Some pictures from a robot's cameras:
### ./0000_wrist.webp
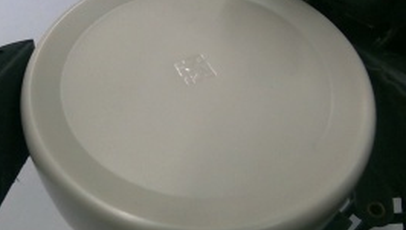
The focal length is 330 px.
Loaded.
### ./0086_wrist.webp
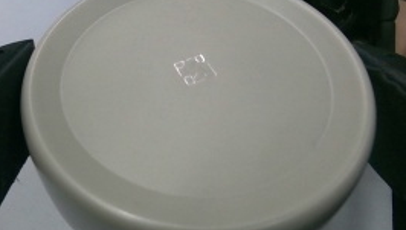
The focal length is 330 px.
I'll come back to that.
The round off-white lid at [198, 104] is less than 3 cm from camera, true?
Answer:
No
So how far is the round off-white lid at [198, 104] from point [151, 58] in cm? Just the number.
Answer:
1.7
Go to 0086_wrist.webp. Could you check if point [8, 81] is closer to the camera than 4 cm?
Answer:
No
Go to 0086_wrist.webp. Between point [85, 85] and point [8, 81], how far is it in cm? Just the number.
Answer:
1.8
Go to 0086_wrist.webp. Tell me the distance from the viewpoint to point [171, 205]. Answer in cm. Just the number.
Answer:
6.2
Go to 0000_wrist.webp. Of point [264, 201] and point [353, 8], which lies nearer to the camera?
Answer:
point [264, 201]
